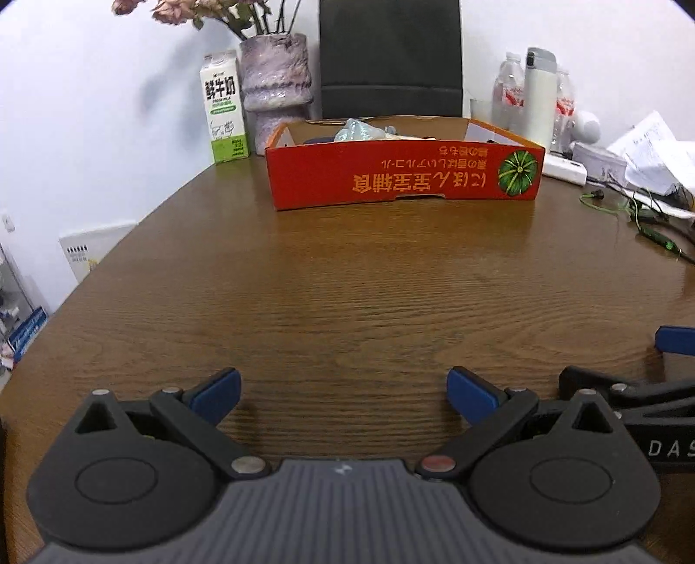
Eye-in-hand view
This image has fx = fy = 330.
- From the camera, how far is the milk carton near [223, 113]?
[1] 21 in
[2] 60 in
[3] 35 in
- 1
- Is the black chair near [391, 56] farther from the camera than the spot at pixel [288, 153], or is it the other way around?
[1] the black chair near [391, 56]
[2] the spot at pixel [288, 153]
- 1
- How far away does the wooden table near [347, 282] sit from the point where this was shot?
[1] 5 in
[2] 9 in
[3] 1 in
[4] 2 in
- 2
